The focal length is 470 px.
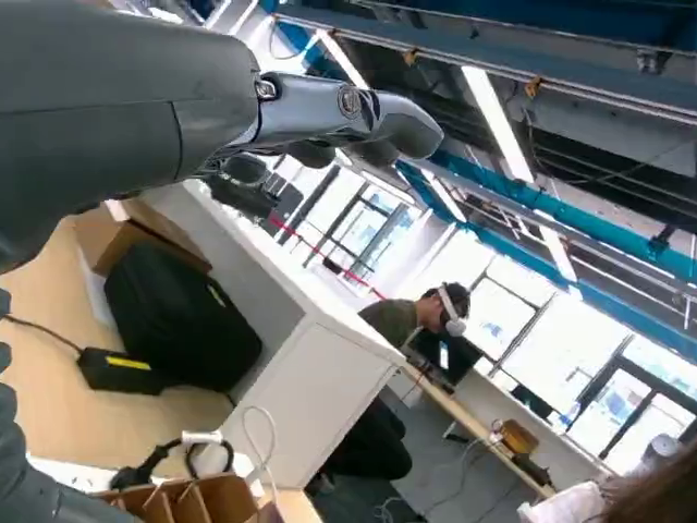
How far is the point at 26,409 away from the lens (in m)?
0.444

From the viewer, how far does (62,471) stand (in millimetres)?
395

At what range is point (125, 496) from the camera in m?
0.297

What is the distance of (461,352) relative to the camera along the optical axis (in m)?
3.103

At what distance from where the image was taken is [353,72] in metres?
4.485
